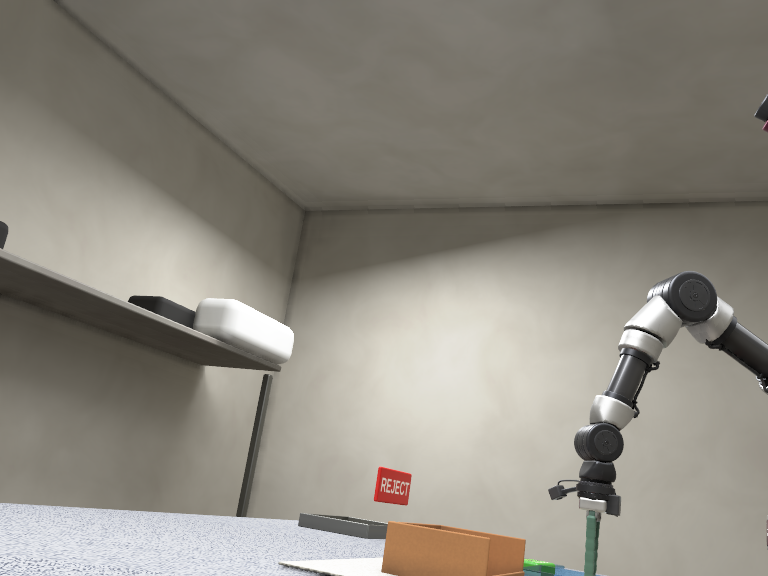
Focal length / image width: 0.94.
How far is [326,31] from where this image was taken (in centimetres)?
288.4

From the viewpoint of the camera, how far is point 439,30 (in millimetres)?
2771

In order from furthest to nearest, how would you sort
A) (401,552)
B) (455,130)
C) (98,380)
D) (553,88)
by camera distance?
(455,130)
(98,380)
(553,88)
(401,552)

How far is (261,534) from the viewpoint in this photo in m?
1.897

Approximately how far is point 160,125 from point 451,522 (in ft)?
8.209

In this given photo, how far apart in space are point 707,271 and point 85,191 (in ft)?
9.885

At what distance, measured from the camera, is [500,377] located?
3960mm

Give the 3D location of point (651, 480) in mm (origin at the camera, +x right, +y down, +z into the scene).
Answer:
(1293, 930, 3514)

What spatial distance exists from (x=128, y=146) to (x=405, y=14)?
1.462 meters

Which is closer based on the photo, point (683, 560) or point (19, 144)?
point (19, 144)

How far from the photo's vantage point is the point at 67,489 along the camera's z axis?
308.4cm

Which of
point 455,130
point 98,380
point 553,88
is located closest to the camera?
point 553,88

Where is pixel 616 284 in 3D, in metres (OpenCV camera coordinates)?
(1.238, -0.019, 3.873)

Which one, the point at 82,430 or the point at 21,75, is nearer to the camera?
the point at 21,75

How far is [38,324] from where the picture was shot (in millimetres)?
2931

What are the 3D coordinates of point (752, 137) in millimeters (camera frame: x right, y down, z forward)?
(1602, -654, 3162)

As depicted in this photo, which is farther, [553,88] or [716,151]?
[716,151]

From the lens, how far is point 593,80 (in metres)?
2.933

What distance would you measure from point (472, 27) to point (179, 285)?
194.0 cm

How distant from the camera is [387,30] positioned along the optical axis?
110.99 inches

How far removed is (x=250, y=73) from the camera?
327.1cm

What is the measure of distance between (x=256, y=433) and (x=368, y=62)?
1801 mm

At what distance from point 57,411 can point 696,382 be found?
9.662 ft
